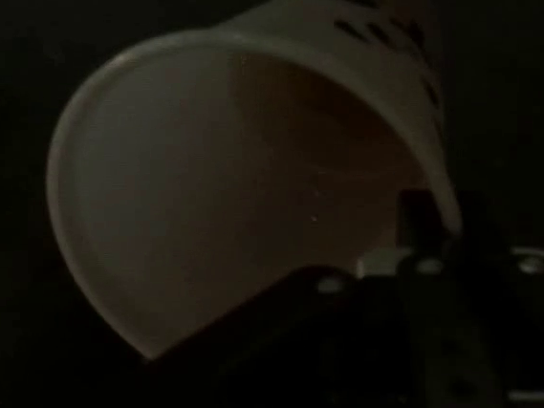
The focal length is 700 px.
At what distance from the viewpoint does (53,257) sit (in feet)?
2.039

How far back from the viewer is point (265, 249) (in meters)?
0.229

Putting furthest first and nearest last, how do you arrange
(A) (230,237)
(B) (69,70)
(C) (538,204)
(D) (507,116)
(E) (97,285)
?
(B) (69,70) → (C) (538,204) → (D) (507,116) → (A) (230,237) → (E) (97,285)

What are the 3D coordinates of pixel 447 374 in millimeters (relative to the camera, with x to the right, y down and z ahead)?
(23, 22, 92)

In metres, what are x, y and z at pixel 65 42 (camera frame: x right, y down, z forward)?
(-0.134, -0.106, 0.460)

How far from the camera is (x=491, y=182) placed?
0.401m

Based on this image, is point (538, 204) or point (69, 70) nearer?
point (538, 204)

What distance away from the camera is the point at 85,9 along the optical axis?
43.6 centimetres

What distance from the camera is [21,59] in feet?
1.589

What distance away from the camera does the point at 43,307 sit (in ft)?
2.008

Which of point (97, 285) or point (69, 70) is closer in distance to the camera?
point (97, 285)

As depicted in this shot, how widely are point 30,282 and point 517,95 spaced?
1.562 ft

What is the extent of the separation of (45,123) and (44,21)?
3.44 inches

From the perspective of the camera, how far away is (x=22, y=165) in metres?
0.557

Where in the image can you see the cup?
(189, 159)

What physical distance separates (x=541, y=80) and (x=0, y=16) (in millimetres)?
344

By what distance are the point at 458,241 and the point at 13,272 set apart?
58.7 centimetres

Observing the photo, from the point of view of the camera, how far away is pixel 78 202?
0.188 m
